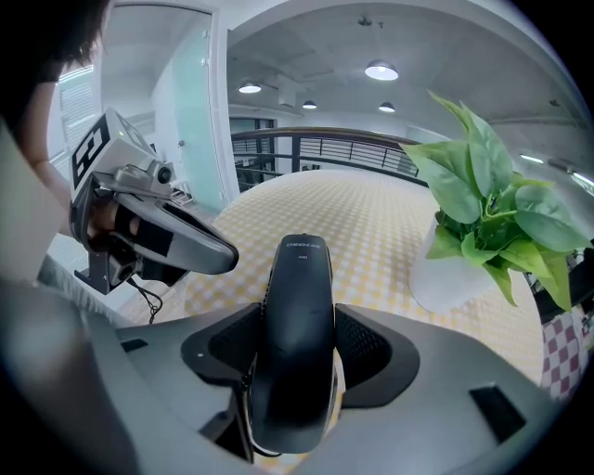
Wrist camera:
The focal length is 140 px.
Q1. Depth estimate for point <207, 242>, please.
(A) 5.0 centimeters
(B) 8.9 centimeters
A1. B

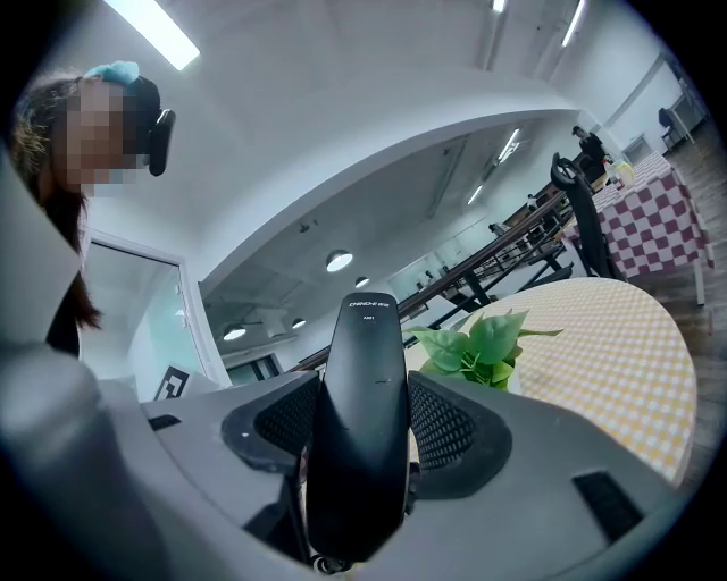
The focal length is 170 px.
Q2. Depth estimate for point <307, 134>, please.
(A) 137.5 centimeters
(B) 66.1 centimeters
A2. A

